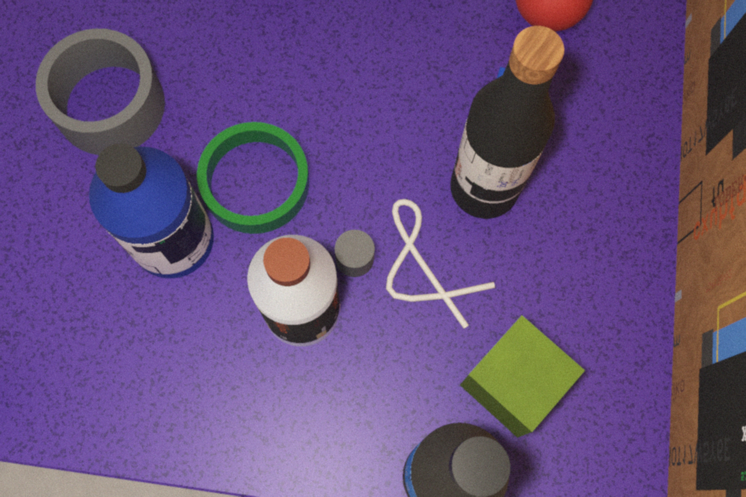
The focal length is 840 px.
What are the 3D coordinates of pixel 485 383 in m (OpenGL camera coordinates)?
(0.082, -0.098, -0.615)

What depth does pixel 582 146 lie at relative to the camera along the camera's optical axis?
73.5 centimetres

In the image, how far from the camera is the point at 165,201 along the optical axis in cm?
58.3

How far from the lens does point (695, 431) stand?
0.61 metres

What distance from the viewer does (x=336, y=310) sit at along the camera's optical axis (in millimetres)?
653

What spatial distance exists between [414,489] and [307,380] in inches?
6.64

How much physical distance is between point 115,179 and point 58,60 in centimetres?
21.5

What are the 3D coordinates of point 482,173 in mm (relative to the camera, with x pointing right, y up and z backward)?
(81, 56, -628)

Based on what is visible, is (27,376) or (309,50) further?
(309,50)

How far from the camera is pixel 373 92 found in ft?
2.45

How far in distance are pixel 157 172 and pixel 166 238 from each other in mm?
53

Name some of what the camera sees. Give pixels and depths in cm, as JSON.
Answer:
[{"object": "block", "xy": [521, 377], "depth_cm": 61.7}, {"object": "cylinder", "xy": [354, 253], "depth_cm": 67.4}]

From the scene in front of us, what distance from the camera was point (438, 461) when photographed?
0.49 metres

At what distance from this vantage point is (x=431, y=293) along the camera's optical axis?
692 millimetres

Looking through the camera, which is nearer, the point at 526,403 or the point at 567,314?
the point at 526,403

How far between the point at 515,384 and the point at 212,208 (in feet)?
0.92

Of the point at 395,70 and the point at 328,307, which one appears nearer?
the point at 328,307

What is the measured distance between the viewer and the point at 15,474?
55.50 inches
